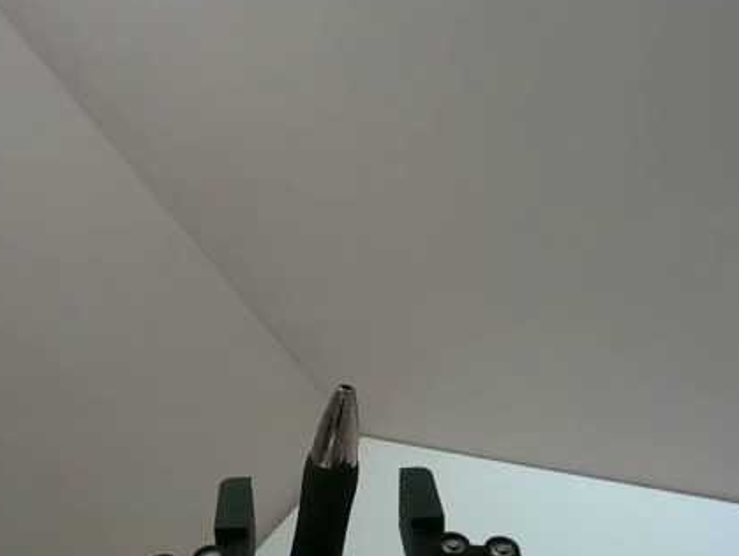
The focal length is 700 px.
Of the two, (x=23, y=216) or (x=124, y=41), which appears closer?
(x=124, y=41)

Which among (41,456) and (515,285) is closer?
(515,285)

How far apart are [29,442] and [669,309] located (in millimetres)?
616

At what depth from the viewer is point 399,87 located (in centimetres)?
38.2

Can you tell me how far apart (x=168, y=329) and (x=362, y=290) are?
293 mm

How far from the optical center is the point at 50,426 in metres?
0.700

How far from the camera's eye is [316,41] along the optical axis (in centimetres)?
40.2

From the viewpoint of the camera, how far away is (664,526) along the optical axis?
1.525 ft

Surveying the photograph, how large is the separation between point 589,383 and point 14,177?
606mm

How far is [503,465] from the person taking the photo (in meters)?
0.637

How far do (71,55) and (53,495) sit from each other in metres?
0.451

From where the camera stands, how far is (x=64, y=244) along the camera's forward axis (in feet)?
2.402

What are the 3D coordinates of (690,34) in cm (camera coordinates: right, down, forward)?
(11.5, -8.7, 26.0)

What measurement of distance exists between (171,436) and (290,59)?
1.608 ft

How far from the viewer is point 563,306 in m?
0.426

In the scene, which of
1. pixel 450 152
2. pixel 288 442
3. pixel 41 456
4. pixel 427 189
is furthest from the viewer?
pixel 288 442

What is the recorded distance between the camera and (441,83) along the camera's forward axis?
36.0cm

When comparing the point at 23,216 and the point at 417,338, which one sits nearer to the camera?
the point at 417,338

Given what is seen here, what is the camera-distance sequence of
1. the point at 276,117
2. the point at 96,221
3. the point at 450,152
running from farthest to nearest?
the point at 96,221, the point at 276,117, the point at 450,152

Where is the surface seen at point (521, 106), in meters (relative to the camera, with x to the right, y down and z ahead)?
(0.071, -0.081, 0.337)

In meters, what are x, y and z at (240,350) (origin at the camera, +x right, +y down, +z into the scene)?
(-0.154, 0.087, 0.819)

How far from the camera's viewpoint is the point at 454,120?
0.374 metres

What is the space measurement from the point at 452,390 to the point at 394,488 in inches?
6.54
